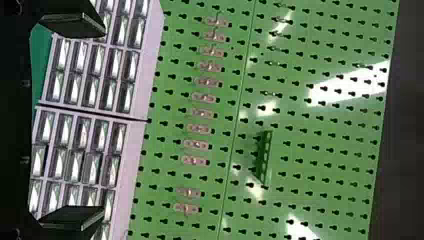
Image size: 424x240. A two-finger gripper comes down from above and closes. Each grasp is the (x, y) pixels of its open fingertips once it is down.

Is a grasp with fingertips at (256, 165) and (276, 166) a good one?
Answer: Yes

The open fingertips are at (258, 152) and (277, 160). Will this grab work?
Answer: Yes

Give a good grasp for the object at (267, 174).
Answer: [[257, 155], [277, 157]]

